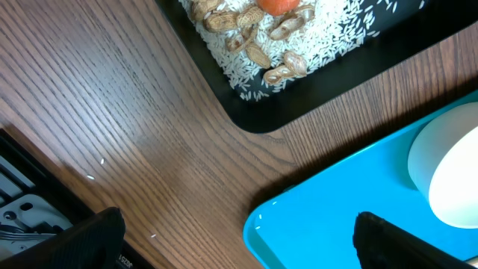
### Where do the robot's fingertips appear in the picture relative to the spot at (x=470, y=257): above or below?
above

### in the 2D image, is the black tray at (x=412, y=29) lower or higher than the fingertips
higher

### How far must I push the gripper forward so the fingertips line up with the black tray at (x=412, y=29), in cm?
11.9 centimetres

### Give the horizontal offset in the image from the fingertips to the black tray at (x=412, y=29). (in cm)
12.5 centimetres right

